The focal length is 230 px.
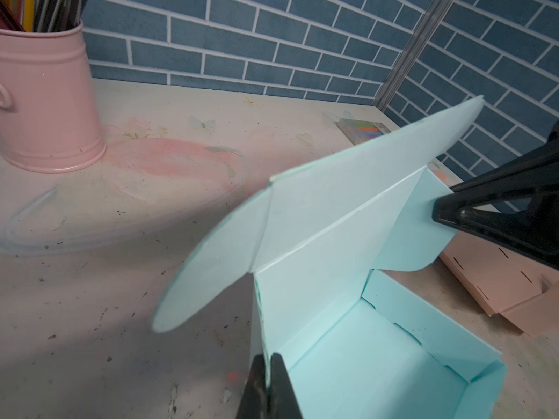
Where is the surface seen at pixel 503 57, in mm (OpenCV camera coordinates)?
(509, -321, 599)

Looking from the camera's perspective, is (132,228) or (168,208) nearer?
(132,228)

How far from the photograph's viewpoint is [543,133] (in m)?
0.559

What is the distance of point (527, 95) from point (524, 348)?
529 millimetres

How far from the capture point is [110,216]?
22.7 centimetres

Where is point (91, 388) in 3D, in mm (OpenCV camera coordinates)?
(-125, 111, 140)

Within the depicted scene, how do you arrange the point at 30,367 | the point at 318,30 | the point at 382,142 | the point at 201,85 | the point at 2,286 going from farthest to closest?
the point at 318,30 > the point at 201,85 > the point at 2,286 > the point at 30,367 > the point at 382,142

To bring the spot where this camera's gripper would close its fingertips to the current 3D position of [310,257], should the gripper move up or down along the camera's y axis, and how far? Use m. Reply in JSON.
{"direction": "up", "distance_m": 0.035}

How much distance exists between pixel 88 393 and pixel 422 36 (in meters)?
0.948

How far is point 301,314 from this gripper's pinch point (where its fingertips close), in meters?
0.064

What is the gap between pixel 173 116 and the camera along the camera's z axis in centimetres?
37.7

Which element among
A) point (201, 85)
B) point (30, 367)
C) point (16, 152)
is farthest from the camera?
point (201, 85)

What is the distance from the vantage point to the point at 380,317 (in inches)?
9.54

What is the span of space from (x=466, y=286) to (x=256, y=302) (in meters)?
0.342

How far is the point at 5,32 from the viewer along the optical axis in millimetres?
163

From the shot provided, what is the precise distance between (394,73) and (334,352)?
32.00 inches

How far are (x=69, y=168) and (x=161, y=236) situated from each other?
124 mm

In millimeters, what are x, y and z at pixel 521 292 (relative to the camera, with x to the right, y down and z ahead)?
(379, 123, 383)

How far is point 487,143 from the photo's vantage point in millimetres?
635

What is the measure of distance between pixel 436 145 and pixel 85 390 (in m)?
0.268

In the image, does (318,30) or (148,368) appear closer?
(148,368)

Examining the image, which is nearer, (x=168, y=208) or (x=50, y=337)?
(x=50, y=337)

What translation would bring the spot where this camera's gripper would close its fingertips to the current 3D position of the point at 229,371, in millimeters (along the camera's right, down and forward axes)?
(-34, 60, 84)

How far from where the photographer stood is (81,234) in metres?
0.205

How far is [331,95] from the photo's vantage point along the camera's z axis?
71.6 centimetres

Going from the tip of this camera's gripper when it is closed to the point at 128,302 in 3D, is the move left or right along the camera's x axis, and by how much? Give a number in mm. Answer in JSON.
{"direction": "left", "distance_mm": 119}

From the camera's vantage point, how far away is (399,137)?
10.9cm
